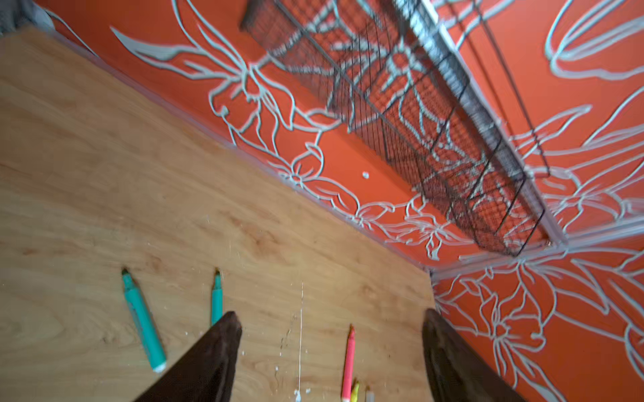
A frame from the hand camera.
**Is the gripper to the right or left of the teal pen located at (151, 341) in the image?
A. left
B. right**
B

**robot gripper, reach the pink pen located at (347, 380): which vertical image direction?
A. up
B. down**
B

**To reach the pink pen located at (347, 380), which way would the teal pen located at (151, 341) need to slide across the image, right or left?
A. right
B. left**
A

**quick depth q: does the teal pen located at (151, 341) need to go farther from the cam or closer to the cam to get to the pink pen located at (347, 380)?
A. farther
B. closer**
A

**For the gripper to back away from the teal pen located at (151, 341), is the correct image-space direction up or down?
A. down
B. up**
B

